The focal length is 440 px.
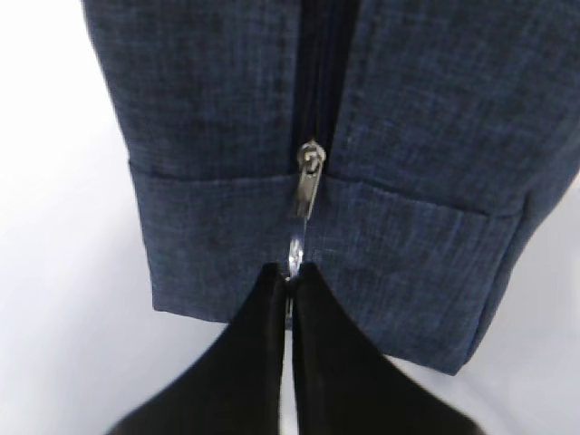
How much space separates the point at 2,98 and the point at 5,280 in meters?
0.188

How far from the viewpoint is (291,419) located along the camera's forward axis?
0.532 ft

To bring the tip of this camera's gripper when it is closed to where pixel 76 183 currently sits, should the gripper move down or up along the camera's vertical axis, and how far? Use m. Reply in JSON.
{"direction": "up", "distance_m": 0.036}

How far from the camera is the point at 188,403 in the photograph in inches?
2.45

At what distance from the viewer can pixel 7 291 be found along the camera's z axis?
231 mm

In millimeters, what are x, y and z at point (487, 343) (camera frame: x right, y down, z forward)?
(70, 51, 161)

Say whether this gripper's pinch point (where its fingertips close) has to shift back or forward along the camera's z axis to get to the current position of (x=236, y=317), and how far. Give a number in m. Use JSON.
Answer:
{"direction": "back", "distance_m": 0.032}

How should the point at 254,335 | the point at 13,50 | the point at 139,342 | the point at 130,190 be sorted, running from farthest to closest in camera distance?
the point at 13,50 > the point at 130,190 > the point at 139,342 > the point at 254,335

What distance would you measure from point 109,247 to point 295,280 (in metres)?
0.159

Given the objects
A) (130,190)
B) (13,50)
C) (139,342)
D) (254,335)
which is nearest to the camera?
(254,335)

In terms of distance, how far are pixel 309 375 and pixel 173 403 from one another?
0.021 meters

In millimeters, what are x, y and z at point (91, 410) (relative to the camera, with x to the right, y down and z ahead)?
(-81, 85, 181)

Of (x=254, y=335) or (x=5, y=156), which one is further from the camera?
(x=5, y=156)

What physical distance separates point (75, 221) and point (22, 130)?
0.379 feet

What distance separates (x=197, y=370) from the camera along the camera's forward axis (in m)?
0.072

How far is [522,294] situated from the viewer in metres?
0.168

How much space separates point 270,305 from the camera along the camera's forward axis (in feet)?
0.305

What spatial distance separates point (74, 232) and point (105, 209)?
0.78 inches

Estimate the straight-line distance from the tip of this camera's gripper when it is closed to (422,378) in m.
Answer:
0.072

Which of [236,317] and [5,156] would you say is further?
[5,156]

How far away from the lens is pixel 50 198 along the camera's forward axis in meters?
0.267

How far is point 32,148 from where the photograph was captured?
303 mm

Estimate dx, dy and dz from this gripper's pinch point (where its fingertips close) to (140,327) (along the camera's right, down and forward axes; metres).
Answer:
(-0.066, 0.031, 0.079)

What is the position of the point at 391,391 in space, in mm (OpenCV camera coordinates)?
(15, 28, 66)

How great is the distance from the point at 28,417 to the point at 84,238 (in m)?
0.089

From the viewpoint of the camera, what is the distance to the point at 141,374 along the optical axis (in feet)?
0.610

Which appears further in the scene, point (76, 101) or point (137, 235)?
point (76, 101)
